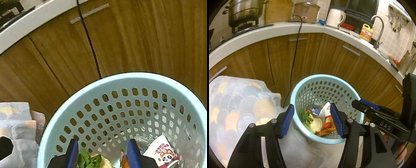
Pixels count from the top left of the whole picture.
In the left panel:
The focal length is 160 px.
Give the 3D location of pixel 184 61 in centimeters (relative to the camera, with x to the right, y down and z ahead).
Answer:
(32.7, -10.0, 58.8)

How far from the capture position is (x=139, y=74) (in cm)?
28.4

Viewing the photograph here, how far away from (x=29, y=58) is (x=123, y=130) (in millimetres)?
349

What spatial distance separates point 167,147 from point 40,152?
0.258 m

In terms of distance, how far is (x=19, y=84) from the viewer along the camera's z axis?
0.470 metres

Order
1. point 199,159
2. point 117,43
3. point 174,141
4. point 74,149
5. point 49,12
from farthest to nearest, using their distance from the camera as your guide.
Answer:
1. point 117,43
2. point 49,12
3. point 174,141
4. point 199,159
5. point 74,149

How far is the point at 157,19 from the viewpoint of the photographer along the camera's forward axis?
585 mm

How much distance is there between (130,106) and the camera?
0.333m

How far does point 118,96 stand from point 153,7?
442mm

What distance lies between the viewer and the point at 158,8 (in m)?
0.542

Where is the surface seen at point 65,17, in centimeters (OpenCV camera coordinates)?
(-11.4, -20.9, 45.0)

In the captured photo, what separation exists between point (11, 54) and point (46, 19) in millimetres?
147

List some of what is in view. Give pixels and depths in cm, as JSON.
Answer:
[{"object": "printed paper cup", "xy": [163, 152], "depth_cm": 29.8}, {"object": "light blue perforated waste basket", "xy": [202, 119], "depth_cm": 17.8}]

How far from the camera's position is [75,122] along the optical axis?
308mm

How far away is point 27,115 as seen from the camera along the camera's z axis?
0.322 metres

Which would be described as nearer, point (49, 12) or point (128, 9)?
point (49, 12)

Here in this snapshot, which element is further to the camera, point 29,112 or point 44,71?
point 44,71

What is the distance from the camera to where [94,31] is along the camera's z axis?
0.519 meters
